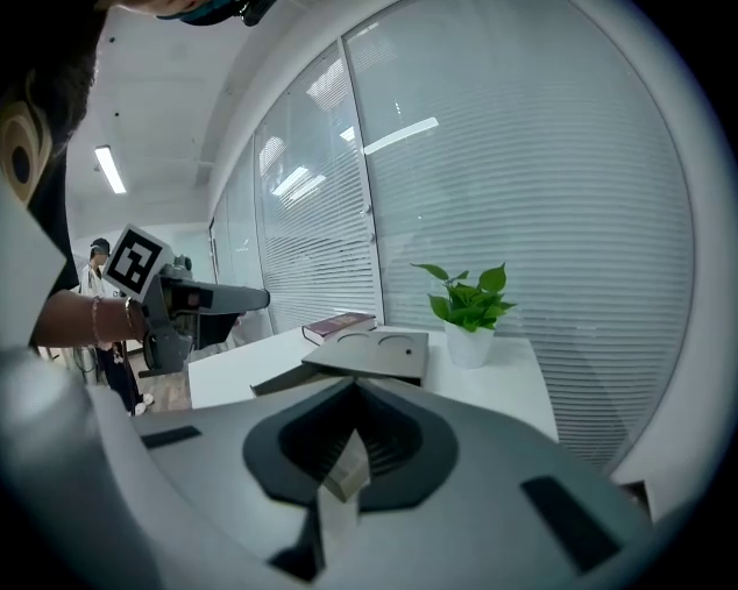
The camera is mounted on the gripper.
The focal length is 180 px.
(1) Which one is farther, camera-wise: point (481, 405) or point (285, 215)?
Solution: point (285, 215)
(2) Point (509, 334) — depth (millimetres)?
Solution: 403 millimetres
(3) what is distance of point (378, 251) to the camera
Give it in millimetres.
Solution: 621 millimetres
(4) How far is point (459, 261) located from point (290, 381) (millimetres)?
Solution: 516 millimetres
